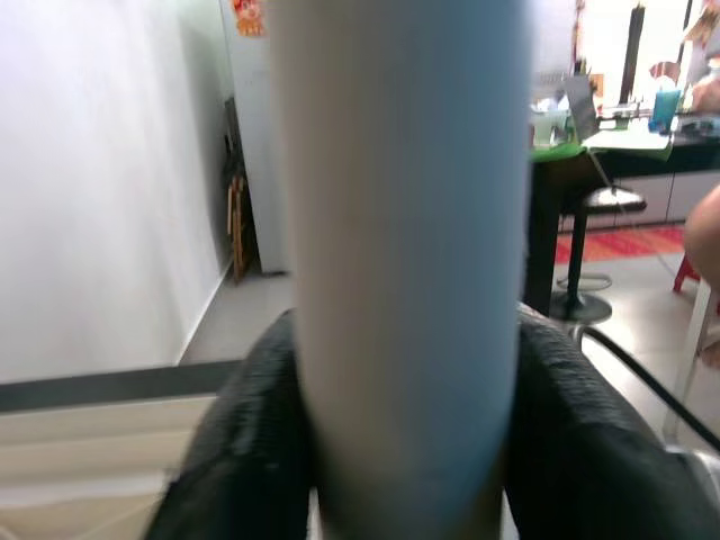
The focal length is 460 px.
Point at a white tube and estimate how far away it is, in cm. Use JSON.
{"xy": [406, 244], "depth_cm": 5.3}
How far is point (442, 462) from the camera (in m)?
0.060
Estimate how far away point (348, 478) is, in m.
0.064
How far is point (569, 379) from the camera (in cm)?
6.2
